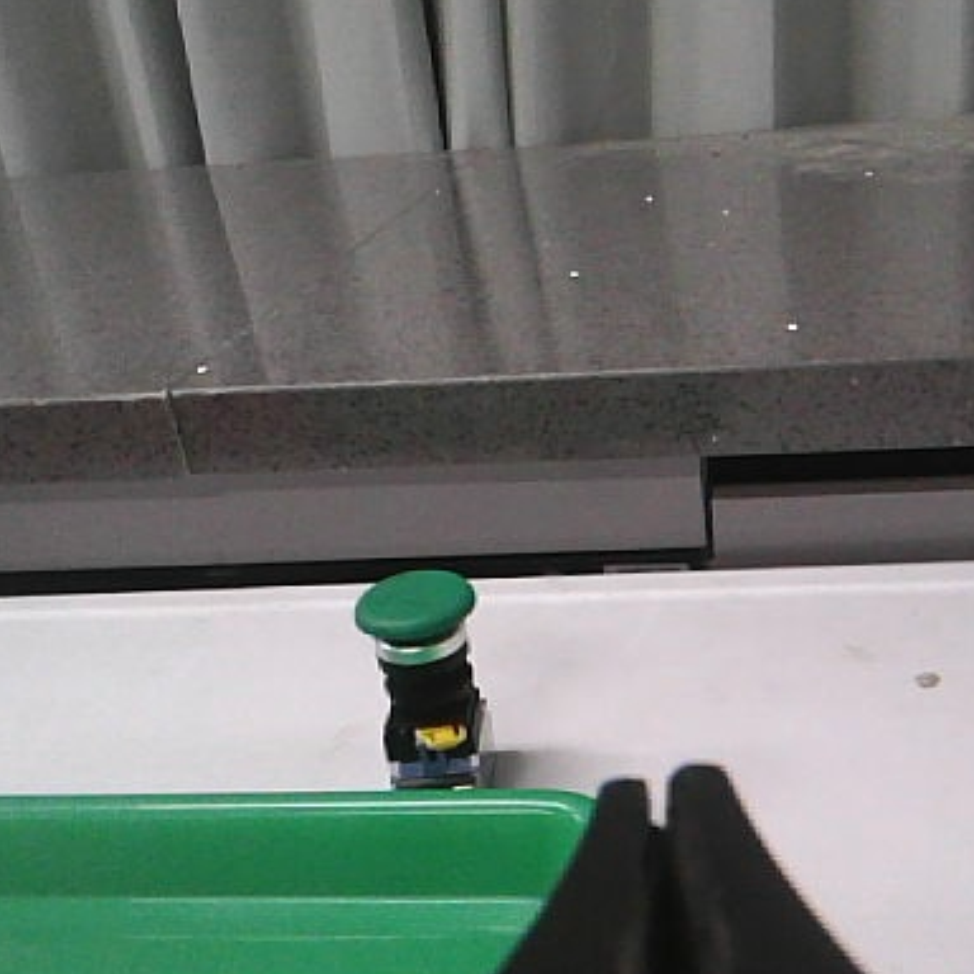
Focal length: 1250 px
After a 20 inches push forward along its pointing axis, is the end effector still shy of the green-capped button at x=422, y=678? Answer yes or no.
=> no
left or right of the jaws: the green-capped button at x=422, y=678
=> left
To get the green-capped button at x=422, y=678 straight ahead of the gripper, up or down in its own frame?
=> down
